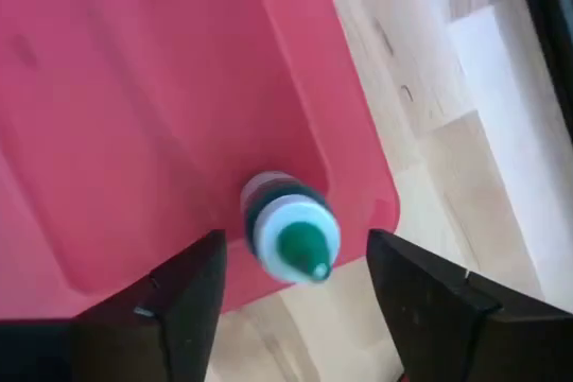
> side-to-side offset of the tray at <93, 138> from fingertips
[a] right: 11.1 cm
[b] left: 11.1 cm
b
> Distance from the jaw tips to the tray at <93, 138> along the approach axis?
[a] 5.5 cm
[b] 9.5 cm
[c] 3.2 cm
b
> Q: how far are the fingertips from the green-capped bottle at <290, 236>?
0.8 cm
